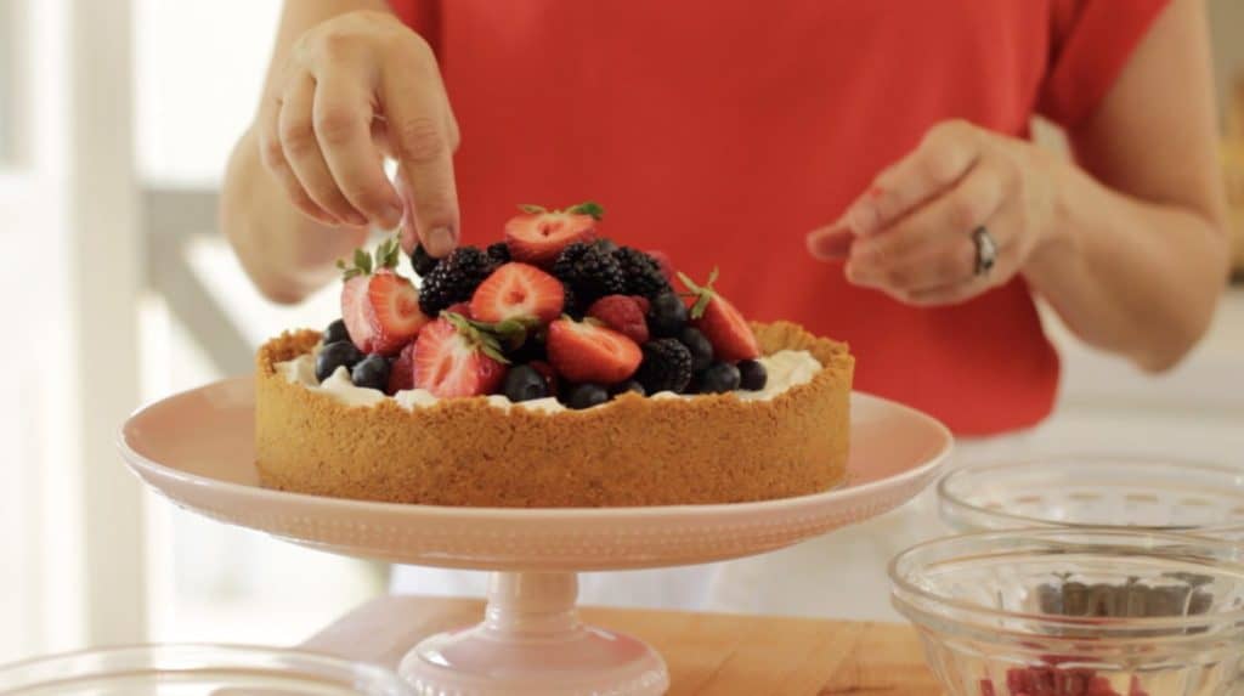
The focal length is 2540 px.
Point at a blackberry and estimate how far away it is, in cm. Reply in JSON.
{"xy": [454, 279], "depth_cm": 94.9}
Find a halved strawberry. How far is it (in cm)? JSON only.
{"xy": [379, 303], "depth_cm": 96.3}
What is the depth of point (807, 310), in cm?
127.2
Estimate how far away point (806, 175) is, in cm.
125.4
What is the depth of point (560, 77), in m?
1.252
